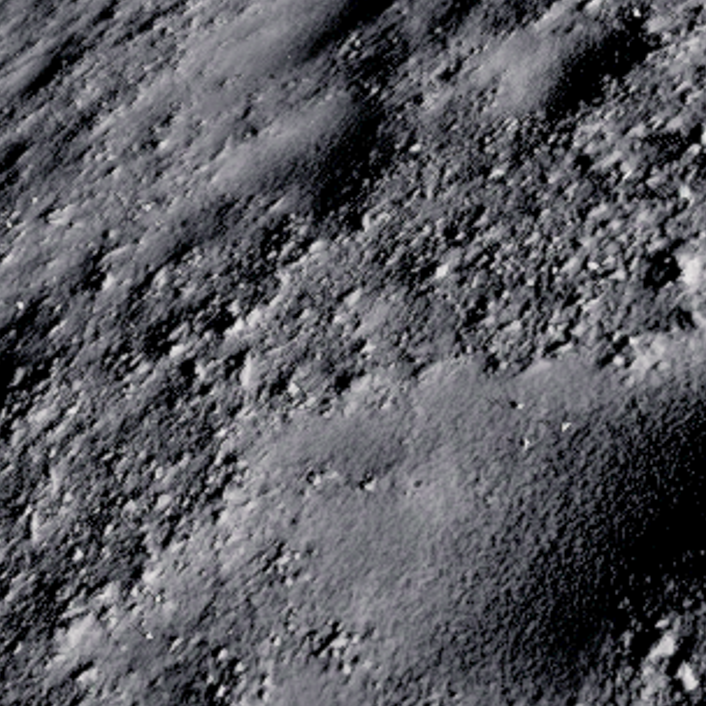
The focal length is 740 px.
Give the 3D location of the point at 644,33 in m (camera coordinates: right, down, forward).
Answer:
(1.26, -1.38, 4.00)

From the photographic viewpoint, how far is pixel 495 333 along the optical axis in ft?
9.49

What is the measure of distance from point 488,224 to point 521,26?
1579 millimetres

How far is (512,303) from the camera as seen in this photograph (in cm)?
298

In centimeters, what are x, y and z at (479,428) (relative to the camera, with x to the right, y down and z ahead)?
(40, 27, 259)

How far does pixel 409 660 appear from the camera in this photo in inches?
80.9

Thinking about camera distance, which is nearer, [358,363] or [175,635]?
[175,635]

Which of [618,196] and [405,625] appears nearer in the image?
[405,625]

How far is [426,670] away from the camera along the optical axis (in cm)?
203

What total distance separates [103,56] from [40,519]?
482 centimetres

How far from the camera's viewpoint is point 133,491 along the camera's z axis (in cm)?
283

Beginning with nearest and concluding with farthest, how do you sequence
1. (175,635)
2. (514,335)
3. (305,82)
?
(175,635) → (514,335) → (305,82)

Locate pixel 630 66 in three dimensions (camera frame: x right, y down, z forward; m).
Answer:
(1.16, -1.20, 3.85)

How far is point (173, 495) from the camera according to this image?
9.03 feet

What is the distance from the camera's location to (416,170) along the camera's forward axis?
380 centimetres

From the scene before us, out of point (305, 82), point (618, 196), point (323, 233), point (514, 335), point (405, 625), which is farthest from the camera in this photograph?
point (305, 82)

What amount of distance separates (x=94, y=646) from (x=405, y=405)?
4.60 feet

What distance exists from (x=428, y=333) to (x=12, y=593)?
190 cm

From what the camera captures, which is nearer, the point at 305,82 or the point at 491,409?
the point at 491,409

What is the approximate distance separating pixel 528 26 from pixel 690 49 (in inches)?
35.7

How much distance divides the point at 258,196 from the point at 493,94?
1.22 m

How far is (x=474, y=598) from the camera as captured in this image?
2150mm

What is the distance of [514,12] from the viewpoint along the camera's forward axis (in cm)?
456
